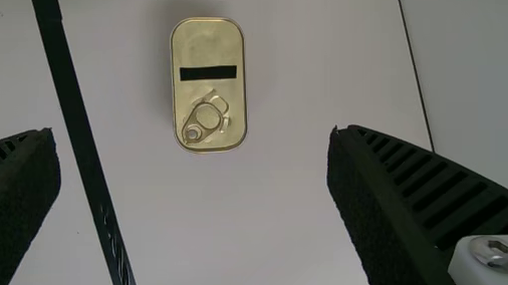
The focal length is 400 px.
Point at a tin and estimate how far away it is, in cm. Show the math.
Pixel: (209, 52)
Edge pixels: (206, 17), (211, 151)
Size in pixels = sqrt((211 - 206)**2 + (151 - 17)**2) = 134 px
Actual size ~ 10.1 cm
Distance = focal length * actual size / size in pixels = 400 * 10.1 / 134 = 30.1 cm
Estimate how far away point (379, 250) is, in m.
0.08
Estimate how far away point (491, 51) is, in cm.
29.8
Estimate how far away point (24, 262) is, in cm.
31.8
